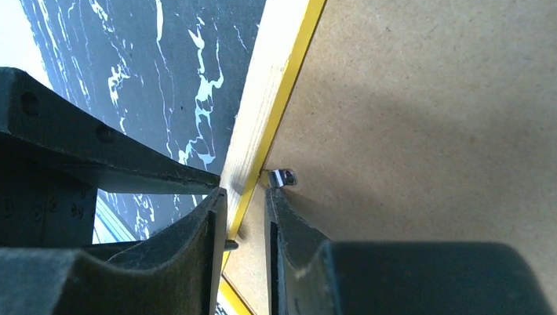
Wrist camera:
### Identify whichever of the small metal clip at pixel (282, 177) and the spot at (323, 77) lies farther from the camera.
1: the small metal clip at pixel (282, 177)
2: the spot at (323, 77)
1: the small metal clip at pixel (282, 177)

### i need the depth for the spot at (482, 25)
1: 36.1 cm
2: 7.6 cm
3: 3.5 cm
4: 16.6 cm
2: 7.6 cm

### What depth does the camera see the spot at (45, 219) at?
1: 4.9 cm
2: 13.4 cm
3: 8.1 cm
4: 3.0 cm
2: 13.4 cm

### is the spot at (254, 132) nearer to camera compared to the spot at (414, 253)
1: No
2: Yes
1: No

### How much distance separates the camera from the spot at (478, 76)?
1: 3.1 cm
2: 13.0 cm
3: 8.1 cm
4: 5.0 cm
3: 8.1 cm

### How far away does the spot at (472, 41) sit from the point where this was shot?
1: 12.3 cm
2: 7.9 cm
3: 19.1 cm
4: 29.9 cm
2: 7.9 cm

